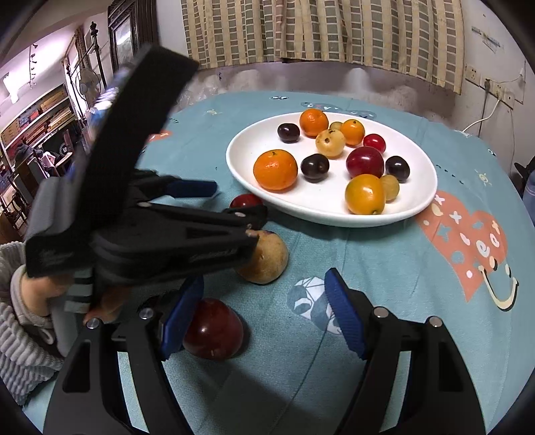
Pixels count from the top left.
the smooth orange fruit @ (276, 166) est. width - 4.3 centimetres
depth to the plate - 19.2 centimetres
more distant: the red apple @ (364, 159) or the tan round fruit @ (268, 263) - the red apple
